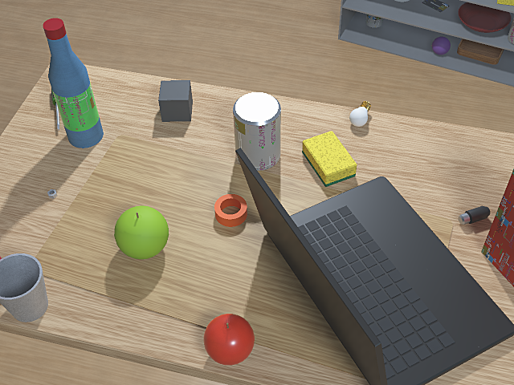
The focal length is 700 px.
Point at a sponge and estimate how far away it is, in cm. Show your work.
Location: (328, 158)
Edges: (314, 136), (343, 180)
Apparent span = √((343 - 314)² + (180 - 136)²) = 53 px
True span ≈ 8.9 cm
Distance = focal length × true span / apparent span = 700 × 8.9 / 53 = 117.5 cm
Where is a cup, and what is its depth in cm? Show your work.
Location: (19, 281)
Edges: (24, 253), (24, 322)
Apparent span = 322 - 253 = 69 px
True span ≈ 9.5 cm
Distance = focal length × true span / apparent span = 700 × 9.5 / 69 = 96.4 cm
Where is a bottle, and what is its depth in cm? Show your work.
Location: (71, 89)
Edges: (51, 88), (88, 77)
Apparent span = √((88 - 51)² + (88 - 77)²) = 39 px
True span ≈ 5.9 cm
Distance = focal length × true span / apparent span = 700 × 5.9 / 39 = 105.9 cm
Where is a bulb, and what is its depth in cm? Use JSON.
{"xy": [360, 115], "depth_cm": 118.0}
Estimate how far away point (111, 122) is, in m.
1.222
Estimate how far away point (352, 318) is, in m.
0.751
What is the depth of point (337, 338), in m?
0.944
